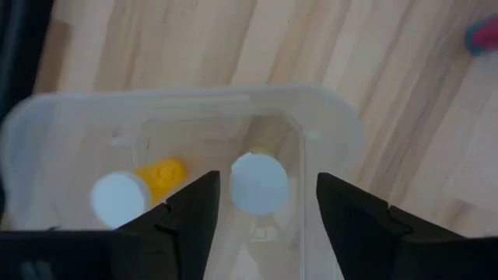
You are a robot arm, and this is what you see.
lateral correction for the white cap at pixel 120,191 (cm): 7.0 left
